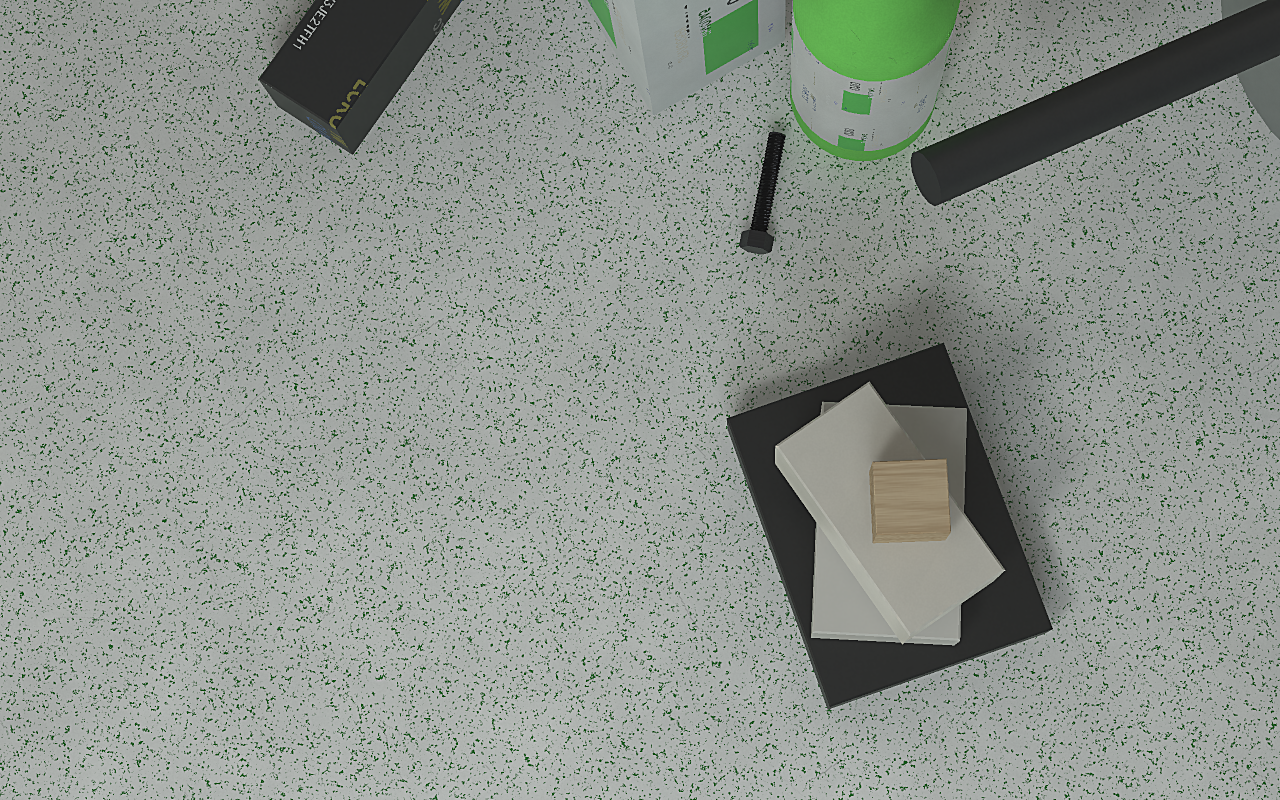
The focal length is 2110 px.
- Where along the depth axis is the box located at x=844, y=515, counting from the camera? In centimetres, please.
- 79.0 centimetres
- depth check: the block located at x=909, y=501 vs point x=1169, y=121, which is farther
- point x=1169, y=121
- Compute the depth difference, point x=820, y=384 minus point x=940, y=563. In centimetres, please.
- 12.0 centimetres
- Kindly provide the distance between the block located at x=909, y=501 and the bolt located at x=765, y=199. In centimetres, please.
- 19.8 centimetres
